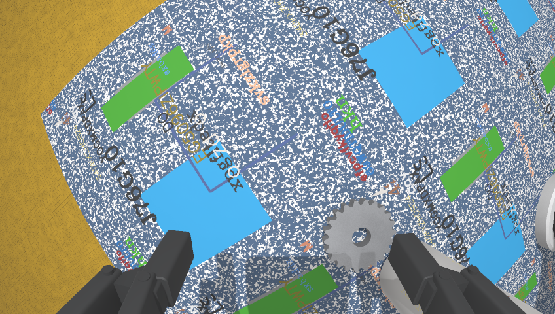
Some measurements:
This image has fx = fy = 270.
Prompt: In the end effector's frame, what displacement reaches point column 525, row 247?
Response: right 0.263 m, down 0.079 m, forward 0.057 m

Prompt: Check the distance from my fingertips to the gear.
Response: 0.080 m

Prompt: How far laterally do the gripper fingers have to travel to be aligned with point column 326, row 214?
Response: right 0.028 m

Prompt: How far to the side of the end effector does point column 472, row 182 lie?
Response: right 0.161 m

